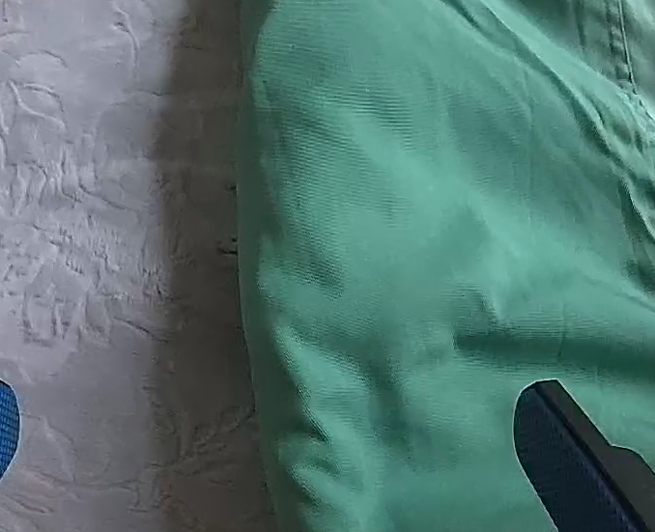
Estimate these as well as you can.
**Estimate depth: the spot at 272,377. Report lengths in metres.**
Depth: 0.209 metres.

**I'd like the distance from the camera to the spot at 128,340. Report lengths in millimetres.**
Estimated at 266 millimetres.

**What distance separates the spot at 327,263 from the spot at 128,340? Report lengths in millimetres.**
Best guess: 110 millimetres.

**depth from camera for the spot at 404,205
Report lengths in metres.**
It's 0.228 metres away.

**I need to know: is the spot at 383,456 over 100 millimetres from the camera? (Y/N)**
Y.

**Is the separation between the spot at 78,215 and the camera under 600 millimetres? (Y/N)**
Y.

